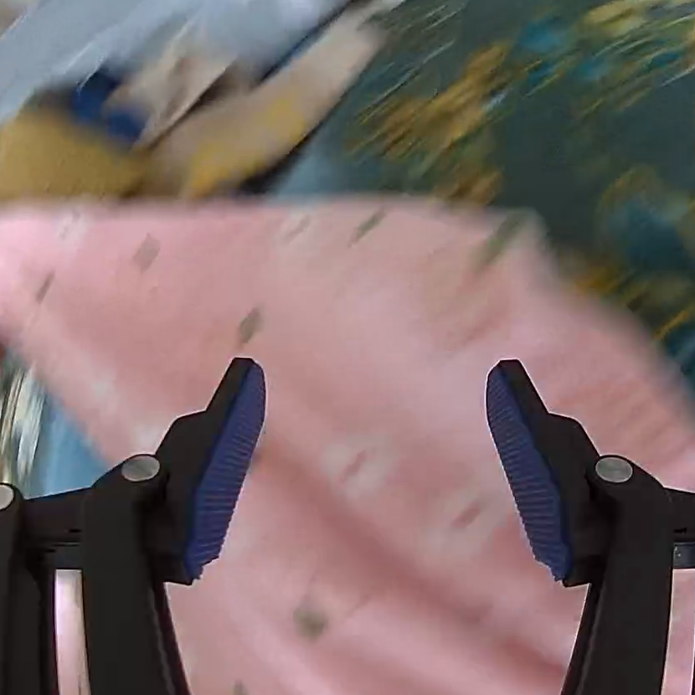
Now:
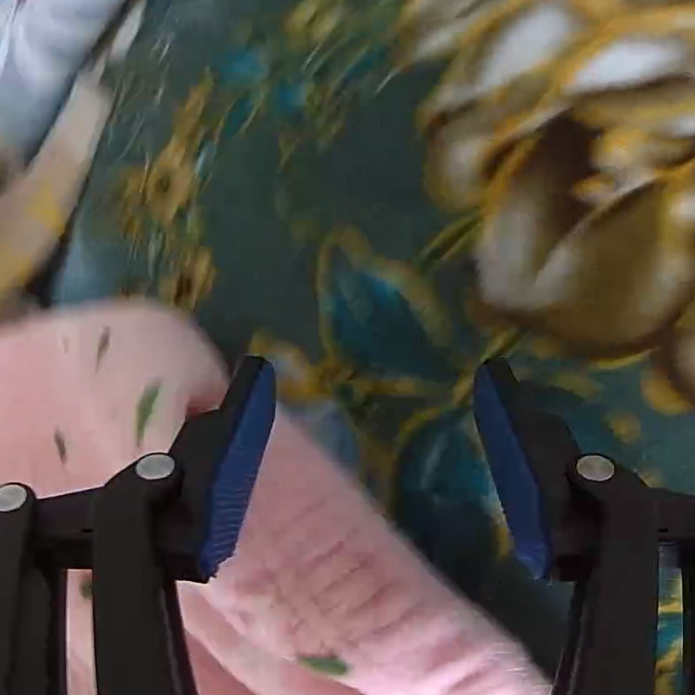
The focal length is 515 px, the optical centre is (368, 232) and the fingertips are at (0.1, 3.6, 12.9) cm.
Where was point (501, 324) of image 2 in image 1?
out of view
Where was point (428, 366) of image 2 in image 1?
[691, 279]
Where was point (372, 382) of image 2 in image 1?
[645, 285]
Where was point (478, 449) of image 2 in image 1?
out of view
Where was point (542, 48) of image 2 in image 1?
out of view
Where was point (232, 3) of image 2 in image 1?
out of view
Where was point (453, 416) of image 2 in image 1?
out of view
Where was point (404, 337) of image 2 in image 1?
[673, 255]
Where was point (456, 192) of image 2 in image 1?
out of view
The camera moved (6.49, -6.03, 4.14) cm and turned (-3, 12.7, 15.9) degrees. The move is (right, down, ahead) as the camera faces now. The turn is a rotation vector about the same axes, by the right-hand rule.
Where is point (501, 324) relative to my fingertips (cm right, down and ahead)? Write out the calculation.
Same point in image 1: out of view, so can't triangulate
Depth: about 13.9 cm
Right of the camera: about 3.7 cm
Down from the camera: about 2.6 cm
Offset = (right, down, depth) - fingertips = (3.7, 2.6, 13.9) - (0.1, 3.6, 12.9) = (3.6, -1.0, 1.0) cm
Between the fingers? maybe
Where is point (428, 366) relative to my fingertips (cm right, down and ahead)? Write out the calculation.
Same point in image 1: (691, 279)
Lens distortion: noticeable, but triangulation still works here
Corrected for the turn = (691, 279) rotated by (3, -12.7, -15.9) degrees = (548, 182)
Parallax in y = 182 - 366 = -184 px
Pixels from centre = 182 - 232 = -50 px
Depth = (focal length * move down - pixels from centre * move ahead) / parallax = (515 * (-6.03) - (-50) * 4.14) / (-184) = (-3105.45 - (-207)) / (-184) = -2898.45 / (-184) = 15.8 cm
Right of the camera = (x - centre x) * depth / focal length = (428 - 368) * 15.8 / 515 = 1.8 cm
Down from the camera = (y - centre y) * depth / focal length = (366 - 232) * 15.8 / 515 = 4.1 cm
Offset = (right, down, depth) - fingertips = (1.8, 4.1, 15.8) - (0.1, 3.6, 12.9) = (1.7, 0.5, 2.9) cm
Between the fingers? no
